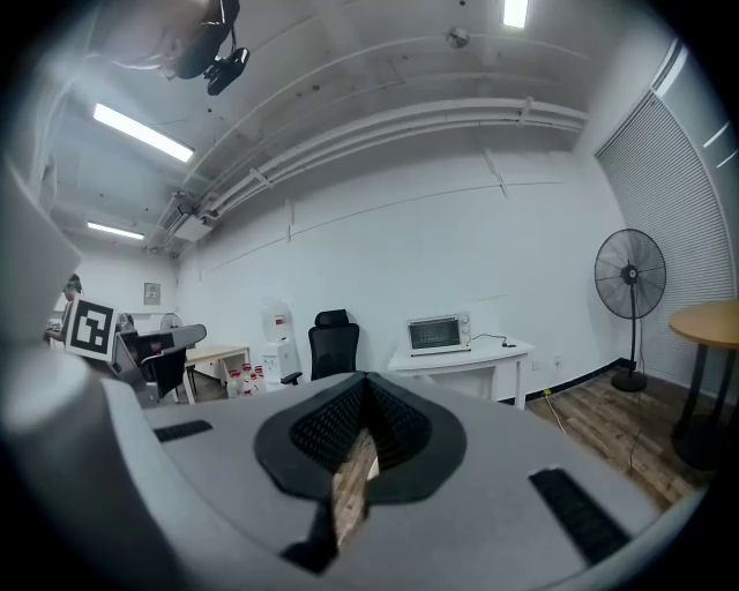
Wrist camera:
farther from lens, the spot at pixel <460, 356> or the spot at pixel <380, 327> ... The spot at pixel <380, 327>
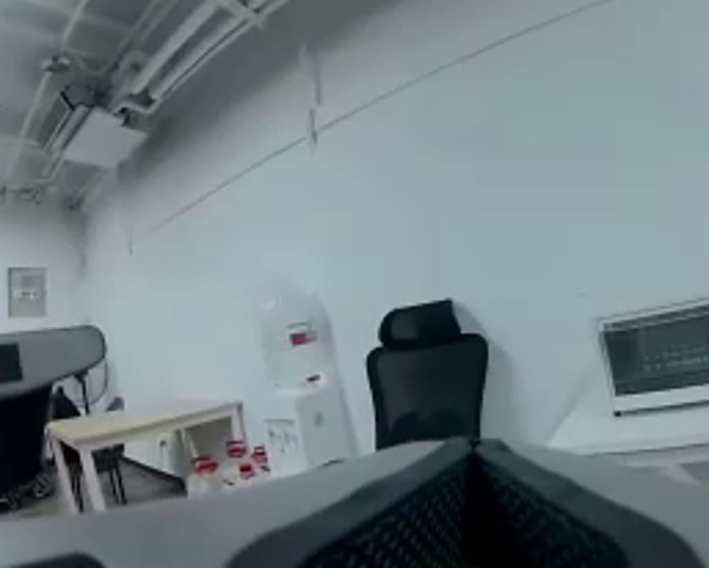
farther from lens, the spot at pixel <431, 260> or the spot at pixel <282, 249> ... The spot at pixel <282, 249>
